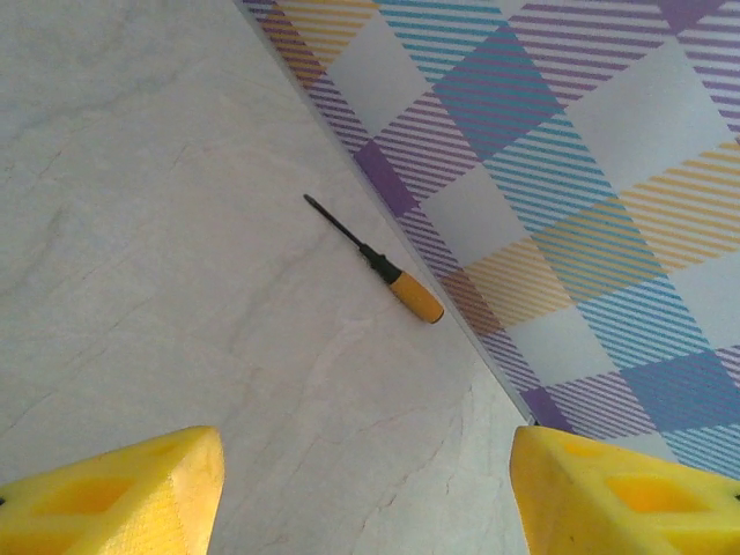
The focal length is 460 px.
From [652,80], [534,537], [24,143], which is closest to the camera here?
[534,537]

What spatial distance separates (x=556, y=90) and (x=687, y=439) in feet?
1.262

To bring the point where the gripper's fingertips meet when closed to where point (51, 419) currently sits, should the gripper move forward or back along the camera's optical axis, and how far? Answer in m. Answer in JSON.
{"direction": "forward", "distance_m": 0.132}

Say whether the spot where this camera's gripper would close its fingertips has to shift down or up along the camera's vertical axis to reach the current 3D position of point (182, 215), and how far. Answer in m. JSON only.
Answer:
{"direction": "up", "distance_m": 0.078}

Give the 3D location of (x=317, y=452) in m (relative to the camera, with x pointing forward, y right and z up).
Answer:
(0.309, -0.031, -0.119)

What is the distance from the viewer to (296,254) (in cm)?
35.7

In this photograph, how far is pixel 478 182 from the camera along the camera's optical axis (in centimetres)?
45.6

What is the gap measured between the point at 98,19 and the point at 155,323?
0.225m

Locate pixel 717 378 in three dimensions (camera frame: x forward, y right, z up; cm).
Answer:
(42.6, 33.6, -9.5)

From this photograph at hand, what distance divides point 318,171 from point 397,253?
105 mm

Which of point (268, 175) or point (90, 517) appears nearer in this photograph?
point (90, 517)

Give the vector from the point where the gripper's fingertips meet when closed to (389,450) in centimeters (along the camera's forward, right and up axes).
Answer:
(25.5, 1.9, -9.6)

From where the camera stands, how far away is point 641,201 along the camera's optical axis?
1.269ft

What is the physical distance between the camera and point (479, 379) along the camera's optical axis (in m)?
0.445

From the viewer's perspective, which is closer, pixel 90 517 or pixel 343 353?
pixel 90 517

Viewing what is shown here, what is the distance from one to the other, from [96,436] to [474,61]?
1.317ft

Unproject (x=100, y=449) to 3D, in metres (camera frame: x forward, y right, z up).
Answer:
(0.233, -0.136, -0.088)

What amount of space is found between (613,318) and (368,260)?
10.09 inches

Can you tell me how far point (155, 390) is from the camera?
0.259 meters

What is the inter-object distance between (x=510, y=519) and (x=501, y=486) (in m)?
0.029

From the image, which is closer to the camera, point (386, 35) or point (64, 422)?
point (64, 422)

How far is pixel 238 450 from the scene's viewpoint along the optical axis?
0.277 metres

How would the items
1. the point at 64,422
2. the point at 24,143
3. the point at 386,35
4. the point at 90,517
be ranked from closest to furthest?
the point at 90,517
the point at 64,422
the point at 24,143
the point at 386,35

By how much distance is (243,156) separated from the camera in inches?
14.08

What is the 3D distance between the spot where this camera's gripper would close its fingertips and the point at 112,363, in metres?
0.211

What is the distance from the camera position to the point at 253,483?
0.903ft

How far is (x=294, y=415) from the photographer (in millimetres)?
308
